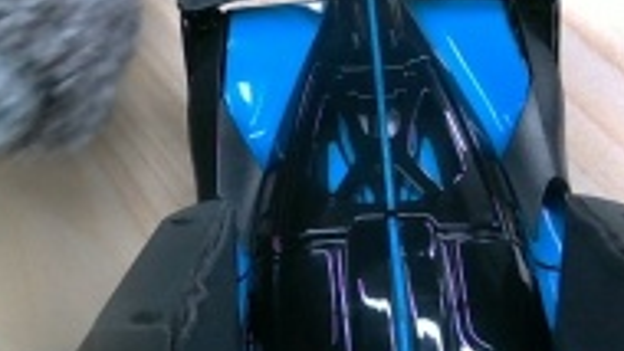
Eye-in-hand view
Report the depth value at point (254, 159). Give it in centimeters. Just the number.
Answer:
10.3
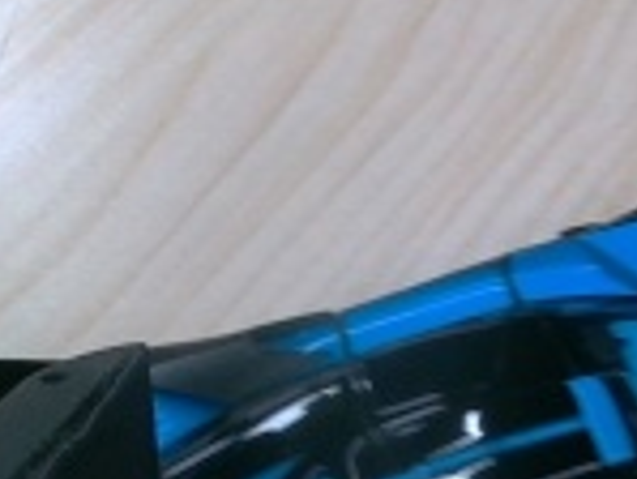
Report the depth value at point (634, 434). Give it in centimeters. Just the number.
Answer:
11.1
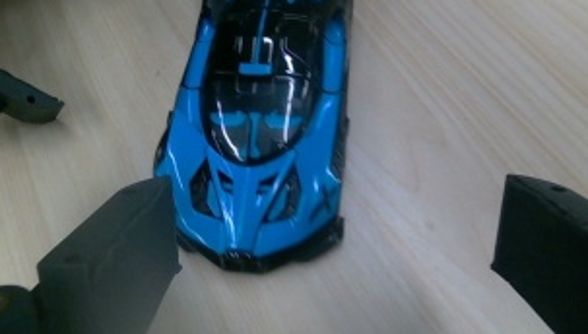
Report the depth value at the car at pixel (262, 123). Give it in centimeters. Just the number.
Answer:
15.2
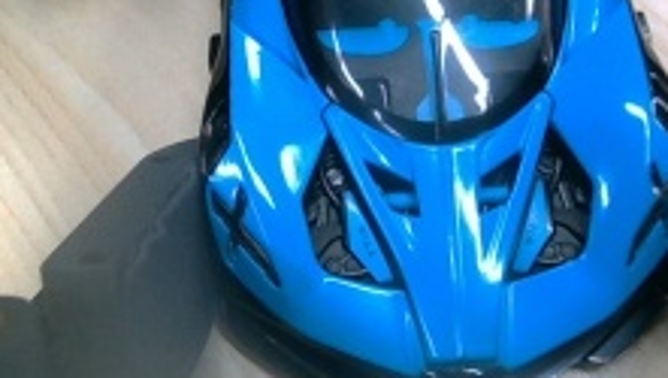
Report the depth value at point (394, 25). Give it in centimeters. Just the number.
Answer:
8.2
